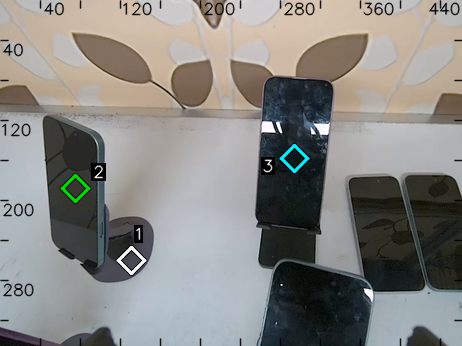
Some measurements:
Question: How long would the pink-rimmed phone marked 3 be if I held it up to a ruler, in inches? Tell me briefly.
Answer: Approximately 5.7 inches.

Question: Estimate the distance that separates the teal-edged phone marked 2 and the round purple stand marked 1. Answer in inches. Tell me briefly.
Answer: ~4.9 inches

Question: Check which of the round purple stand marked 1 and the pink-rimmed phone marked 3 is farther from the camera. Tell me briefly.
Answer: The round purple stand, it's more distant.

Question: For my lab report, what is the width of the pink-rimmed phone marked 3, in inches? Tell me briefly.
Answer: That'd be about 2.7 inches.

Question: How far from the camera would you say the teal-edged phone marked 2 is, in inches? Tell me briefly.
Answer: It's roughly 11.5 inches from the lens.

